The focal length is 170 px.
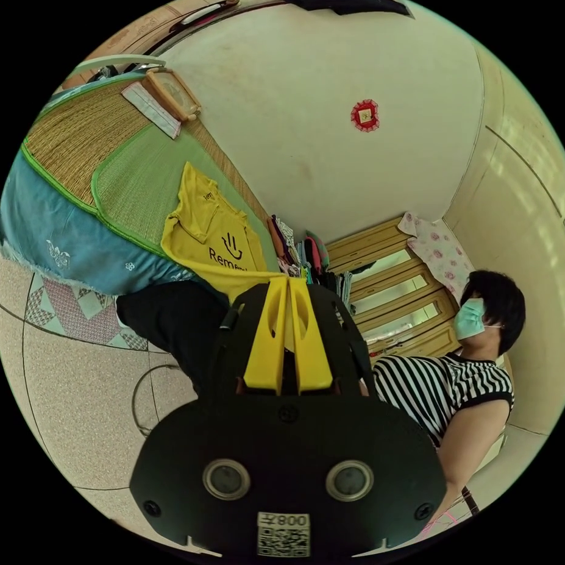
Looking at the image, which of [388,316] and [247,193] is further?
[388,316]

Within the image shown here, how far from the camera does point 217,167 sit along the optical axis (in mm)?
909

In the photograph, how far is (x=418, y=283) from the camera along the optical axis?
6.206ft

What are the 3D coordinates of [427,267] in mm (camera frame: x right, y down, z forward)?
(2012, -214, 1856)

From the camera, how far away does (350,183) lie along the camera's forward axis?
1.620 meters

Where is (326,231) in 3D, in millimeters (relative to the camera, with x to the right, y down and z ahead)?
(624, -722, 2333)

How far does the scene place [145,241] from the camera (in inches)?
13.04

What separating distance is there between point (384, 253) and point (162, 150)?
8.404 feet

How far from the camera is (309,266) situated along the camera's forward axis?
1.544 m

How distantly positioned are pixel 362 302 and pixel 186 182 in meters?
2.246

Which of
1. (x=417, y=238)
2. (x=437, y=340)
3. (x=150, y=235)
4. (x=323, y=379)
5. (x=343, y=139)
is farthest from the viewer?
(x=417, y=238)

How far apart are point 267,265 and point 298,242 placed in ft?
3.398

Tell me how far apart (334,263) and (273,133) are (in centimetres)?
181.5

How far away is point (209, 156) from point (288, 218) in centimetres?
123.2

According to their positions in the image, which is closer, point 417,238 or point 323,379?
point 323,379

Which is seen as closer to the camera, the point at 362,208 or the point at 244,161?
the point at 244,161

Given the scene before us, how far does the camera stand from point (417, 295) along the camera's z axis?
1836 mm

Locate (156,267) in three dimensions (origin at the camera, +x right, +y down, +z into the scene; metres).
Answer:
(-0.337, -0.041, 0.388)

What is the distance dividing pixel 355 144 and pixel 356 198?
74.3 cm

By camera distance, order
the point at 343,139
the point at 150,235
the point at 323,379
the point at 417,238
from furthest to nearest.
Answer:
the point at 417,238 → the point at 343,139 → the point at 150,235 → the point at 323,379

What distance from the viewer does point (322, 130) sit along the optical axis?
105.4cm

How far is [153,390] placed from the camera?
0.641 meters

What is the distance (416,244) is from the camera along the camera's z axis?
196.1 cm
